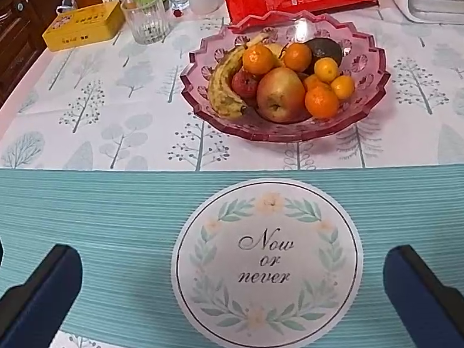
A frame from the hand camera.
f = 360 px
Query: how far is it the pink scalloped fruit plate at x=363, y=59 to the dark avocado at x=324, y=49
Result: 2.3in
Query: In this picture, how far from the camera is the pink scalloped fruit plate?
Result: 18.7in
Query: How much is the width of the red-yellow apple at x=281, y=94?
Result: 2.4in
